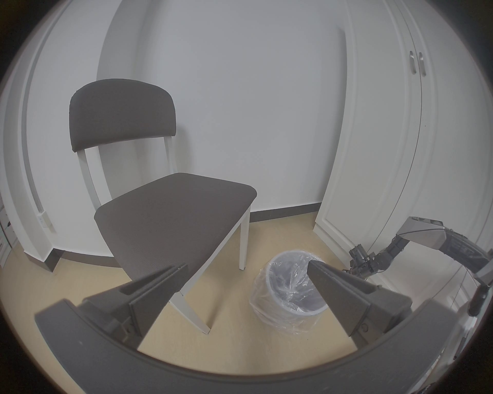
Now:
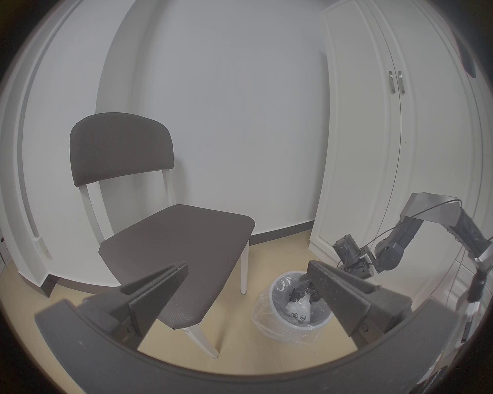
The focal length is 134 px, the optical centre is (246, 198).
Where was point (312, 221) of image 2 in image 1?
[319, 203]
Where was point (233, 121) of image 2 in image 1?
[242, 89]
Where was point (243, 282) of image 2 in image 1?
[242, 257]
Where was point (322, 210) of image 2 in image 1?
[331, 192]
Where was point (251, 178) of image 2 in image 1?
[258, 151]
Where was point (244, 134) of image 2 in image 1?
[253, 104]
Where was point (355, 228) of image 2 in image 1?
[364, 214]
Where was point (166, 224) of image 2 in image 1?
[163, 190]
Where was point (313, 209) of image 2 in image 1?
[321, 192]
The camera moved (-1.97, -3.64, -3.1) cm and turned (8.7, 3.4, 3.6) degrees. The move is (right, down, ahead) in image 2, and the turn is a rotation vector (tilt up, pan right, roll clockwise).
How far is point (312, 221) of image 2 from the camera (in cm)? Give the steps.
Same point in image 1: (319, 203)
Lens distortion: too large to triangulate
Depth by eye: about 114.9 cm
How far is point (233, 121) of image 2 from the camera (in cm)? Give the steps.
Same point in image 1: (242, 89)
Lens distortion: too large to triangulate
Depth by eye: about 65.7 cm
